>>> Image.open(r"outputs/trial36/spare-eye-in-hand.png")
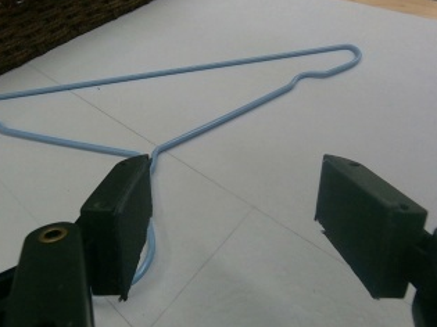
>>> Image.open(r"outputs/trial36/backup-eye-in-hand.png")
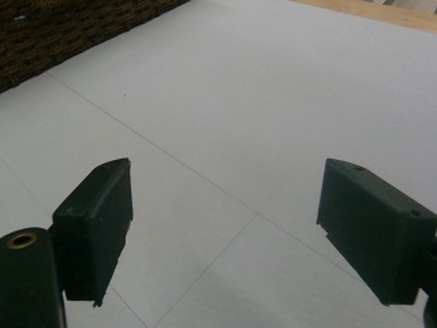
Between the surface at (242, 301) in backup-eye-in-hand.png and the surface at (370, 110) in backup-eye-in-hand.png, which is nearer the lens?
Looks like the surface at (242, 301) in backup-eye-in-hand.png.
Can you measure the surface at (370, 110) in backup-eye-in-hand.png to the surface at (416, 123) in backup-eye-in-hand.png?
That's roughly 33 mm.
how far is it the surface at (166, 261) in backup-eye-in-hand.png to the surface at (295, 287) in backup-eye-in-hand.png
About 74 mm apart.
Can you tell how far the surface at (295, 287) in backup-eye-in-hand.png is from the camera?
The depth is 162 mm.
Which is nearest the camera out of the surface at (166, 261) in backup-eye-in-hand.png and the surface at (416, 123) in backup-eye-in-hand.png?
The closer one is the surface at (166, 261) in backup-eye-in-hand.png.
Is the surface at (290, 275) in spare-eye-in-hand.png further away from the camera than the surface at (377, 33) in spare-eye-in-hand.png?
nope
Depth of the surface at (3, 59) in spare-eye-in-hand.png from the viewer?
288 mm from the camera.
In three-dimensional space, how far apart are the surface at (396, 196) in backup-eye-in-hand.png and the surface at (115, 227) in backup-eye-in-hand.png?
~76 mm
